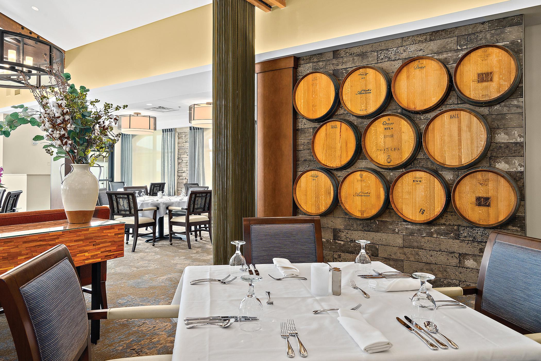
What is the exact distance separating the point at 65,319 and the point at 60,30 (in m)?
5.93

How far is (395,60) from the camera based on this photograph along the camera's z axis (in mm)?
3121

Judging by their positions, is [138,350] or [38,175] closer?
[138,350]

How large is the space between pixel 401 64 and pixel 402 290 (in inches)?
91.2

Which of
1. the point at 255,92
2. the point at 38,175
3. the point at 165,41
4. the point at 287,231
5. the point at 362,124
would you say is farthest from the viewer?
the point at 38,175

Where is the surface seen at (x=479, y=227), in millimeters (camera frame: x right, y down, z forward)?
(1679, 376, 2756)

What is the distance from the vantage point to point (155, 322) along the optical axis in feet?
8.59

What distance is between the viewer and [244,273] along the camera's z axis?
162 centimetres

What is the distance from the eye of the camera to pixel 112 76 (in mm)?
5414

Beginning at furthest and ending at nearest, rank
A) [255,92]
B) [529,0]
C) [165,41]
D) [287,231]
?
[165,41] > [255,92] > [529,0] > [287,231]

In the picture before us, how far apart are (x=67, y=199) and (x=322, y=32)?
2786mm

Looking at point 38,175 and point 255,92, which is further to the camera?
point 38,175

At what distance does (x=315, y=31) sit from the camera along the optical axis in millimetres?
3543

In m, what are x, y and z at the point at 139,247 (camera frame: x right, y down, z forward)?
(-2.11, 1.08, 5.51)

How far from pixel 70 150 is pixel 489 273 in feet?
8.21

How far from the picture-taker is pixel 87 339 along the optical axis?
47.3 inches

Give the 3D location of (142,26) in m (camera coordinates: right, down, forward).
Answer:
(-1.87, -2.24, 4.99)

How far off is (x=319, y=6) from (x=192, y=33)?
5.88 feet

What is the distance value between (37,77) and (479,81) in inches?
155

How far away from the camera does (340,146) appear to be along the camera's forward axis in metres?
3.33

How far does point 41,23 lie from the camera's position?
5379 mm

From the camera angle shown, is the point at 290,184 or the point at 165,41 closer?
the point at 290,184

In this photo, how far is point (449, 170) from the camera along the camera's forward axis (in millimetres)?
2877
